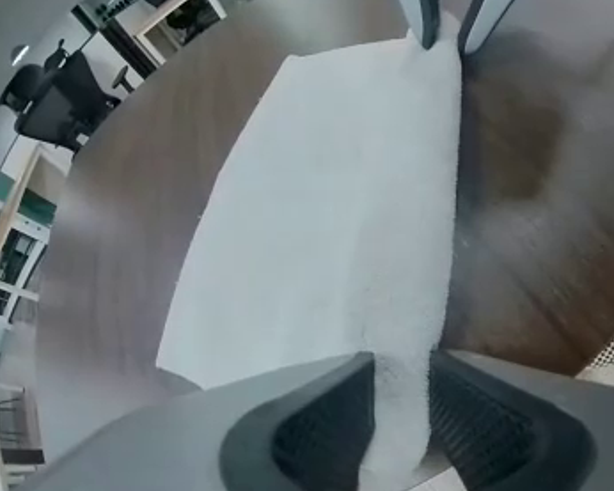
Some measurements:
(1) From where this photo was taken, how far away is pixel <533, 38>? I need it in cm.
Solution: 13 cm
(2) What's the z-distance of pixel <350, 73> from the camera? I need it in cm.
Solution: 18 cm
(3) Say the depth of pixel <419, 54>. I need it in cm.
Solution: 15 cm
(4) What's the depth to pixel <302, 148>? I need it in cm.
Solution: 17 cm
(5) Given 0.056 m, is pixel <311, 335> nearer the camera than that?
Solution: no
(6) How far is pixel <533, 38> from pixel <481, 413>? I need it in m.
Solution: 0.27 m
